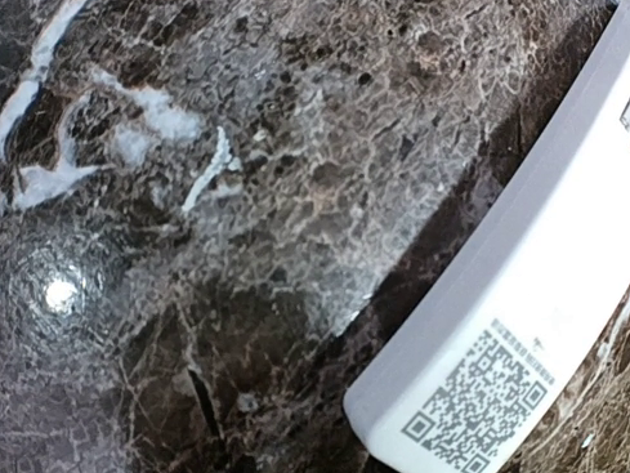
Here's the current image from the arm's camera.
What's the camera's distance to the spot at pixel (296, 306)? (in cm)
9.3cm.

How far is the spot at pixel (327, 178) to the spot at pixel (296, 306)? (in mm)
28mm.

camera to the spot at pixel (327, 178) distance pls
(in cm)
9.2cm.

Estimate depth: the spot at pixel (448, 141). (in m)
0.096m.

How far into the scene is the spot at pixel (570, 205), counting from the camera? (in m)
0.080m.

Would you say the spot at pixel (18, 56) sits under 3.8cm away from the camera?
Nope.

